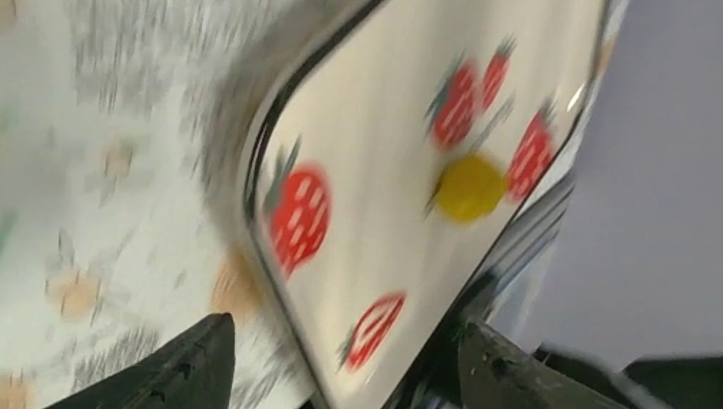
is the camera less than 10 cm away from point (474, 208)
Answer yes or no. No.
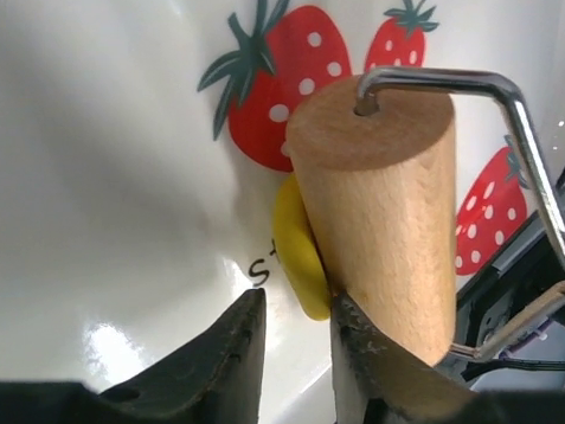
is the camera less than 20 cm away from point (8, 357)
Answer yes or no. Yes.
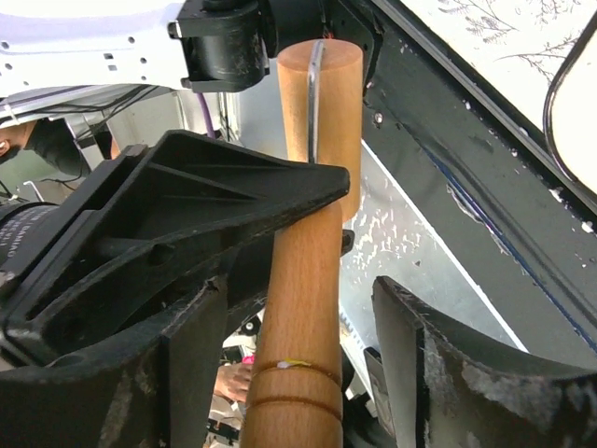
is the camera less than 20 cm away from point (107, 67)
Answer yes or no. No.
